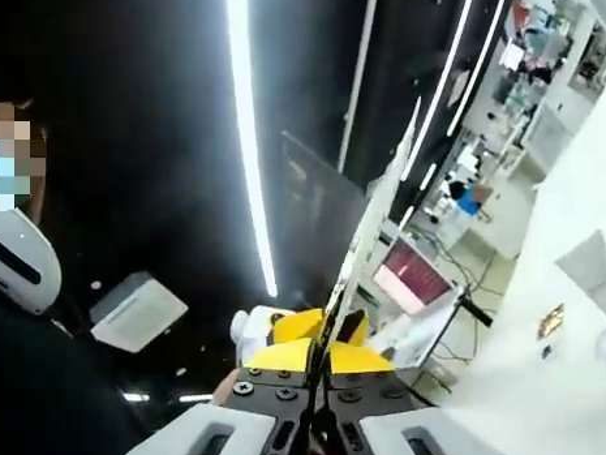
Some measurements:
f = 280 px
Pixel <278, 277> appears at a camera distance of 4.64 m.
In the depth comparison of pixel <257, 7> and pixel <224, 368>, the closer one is pixel <257, 7>.
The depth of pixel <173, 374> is 4.29 m.
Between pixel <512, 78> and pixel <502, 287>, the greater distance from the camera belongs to pixel <512, 78>.
